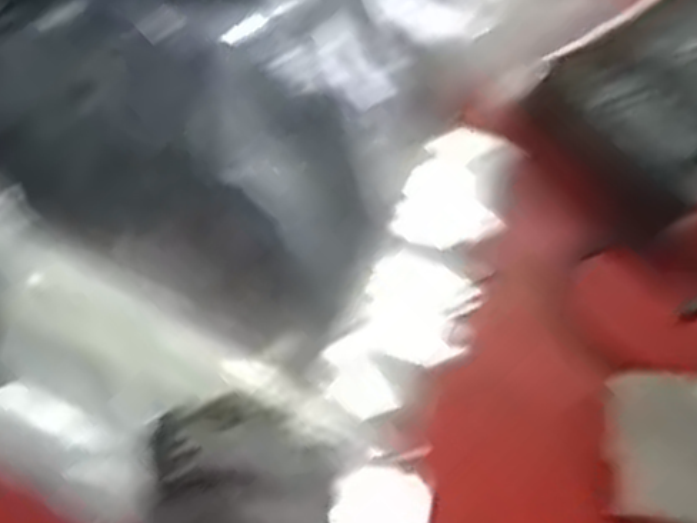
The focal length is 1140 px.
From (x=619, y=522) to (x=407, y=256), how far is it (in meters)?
0.169

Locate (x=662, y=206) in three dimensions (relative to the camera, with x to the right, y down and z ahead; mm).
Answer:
(175, -34, 712)

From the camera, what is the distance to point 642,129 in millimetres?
731

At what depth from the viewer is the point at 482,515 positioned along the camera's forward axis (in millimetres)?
595

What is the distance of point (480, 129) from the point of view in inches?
28.45

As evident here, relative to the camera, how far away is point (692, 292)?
703mm

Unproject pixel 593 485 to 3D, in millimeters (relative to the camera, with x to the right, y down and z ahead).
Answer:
(116, 108, 619)

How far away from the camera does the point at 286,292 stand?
2.022ft

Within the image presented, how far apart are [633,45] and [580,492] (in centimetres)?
31.3

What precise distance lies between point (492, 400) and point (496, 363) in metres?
0.022

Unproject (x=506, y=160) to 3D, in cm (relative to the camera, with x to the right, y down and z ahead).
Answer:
(8.9, -6.0, 69.7)

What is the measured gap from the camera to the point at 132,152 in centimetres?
60.4

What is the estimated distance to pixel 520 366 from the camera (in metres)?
0.646

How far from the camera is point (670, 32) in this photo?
0.794m

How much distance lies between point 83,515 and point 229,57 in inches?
10.06

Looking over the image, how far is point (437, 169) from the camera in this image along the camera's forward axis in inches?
27.34
